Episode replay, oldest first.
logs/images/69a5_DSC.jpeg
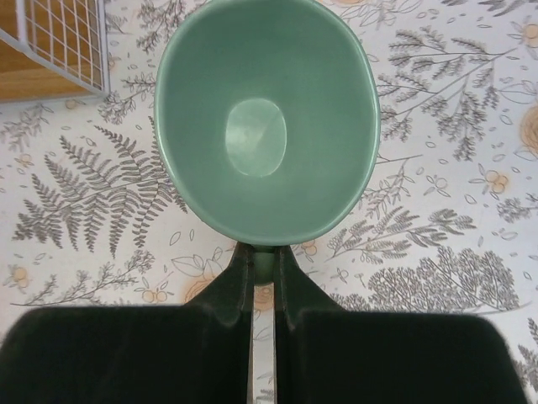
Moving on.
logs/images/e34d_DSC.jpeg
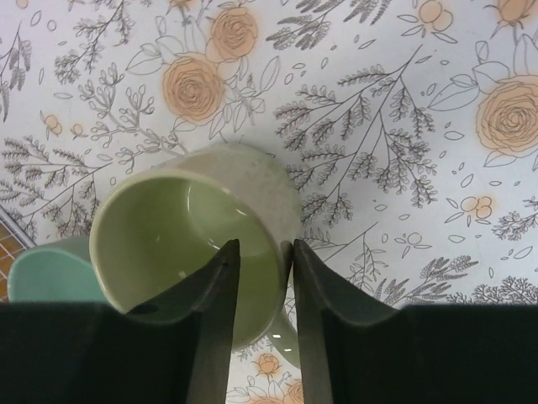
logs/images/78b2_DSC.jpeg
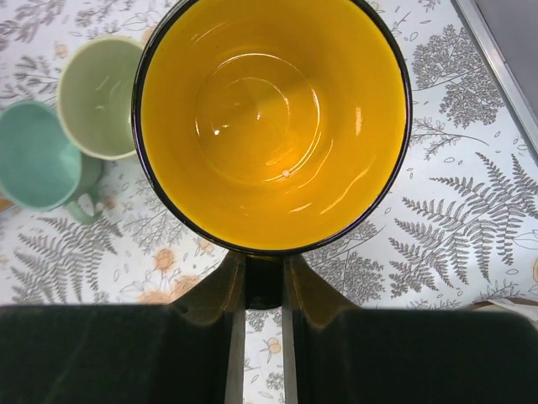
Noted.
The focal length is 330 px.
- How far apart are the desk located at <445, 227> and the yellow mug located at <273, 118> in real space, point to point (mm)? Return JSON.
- {"result_mm": 214}
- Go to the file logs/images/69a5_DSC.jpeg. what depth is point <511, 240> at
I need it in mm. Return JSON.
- {"result_mm": 239}
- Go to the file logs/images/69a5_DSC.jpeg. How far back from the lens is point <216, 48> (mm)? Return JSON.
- {"result_mm": 127}
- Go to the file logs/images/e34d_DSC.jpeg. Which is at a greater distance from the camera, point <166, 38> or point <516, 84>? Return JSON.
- {"result": "point <166, 38>"}
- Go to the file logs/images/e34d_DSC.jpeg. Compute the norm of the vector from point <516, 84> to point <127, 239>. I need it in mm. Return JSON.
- {"result_mm": 215}
